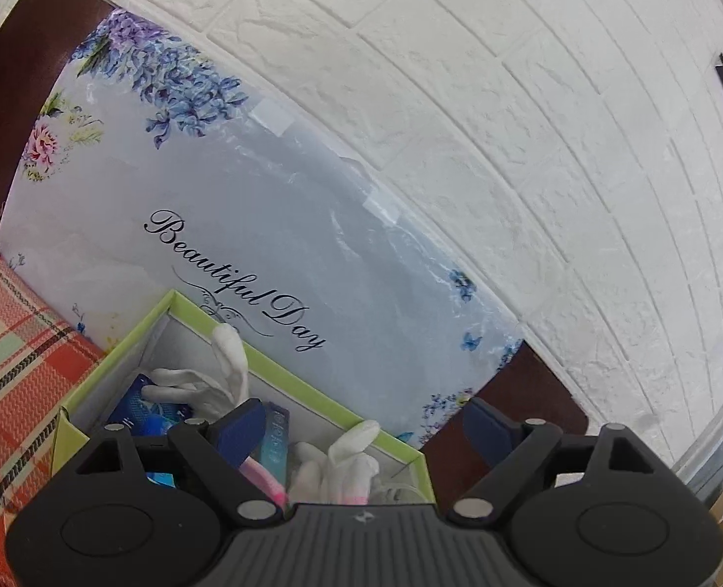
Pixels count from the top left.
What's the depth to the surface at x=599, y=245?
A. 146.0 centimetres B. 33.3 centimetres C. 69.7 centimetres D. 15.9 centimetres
B
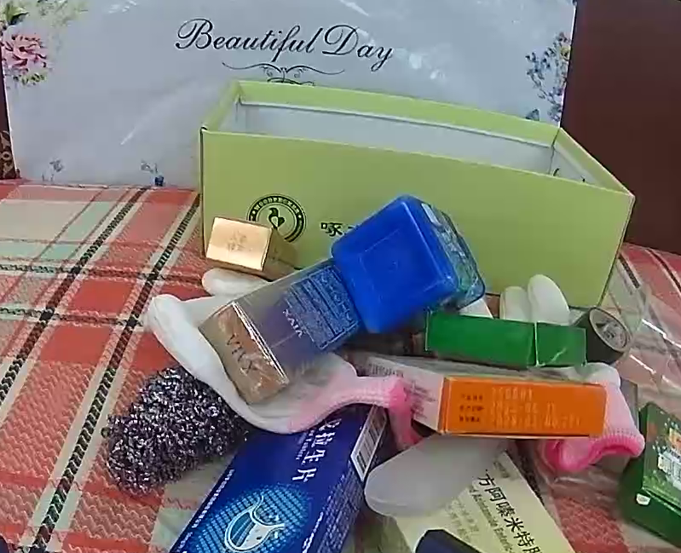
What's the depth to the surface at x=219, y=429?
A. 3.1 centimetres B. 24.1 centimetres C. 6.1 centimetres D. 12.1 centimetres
B
